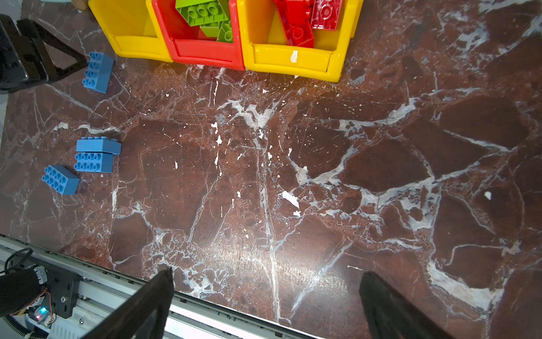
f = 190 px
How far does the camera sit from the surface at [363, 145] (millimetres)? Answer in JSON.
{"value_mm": 231}

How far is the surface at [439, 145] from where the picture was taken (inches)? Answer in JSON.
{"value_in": 8.2}

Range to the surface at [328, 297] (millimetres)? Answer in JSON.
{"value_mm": 230}

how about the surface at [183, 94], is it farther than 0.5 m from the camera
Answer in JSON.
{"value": false}

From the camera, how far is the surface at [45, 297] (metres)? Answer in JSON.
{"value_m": 0.361}

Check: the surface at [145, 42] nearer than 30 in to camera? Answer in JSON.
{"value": true}

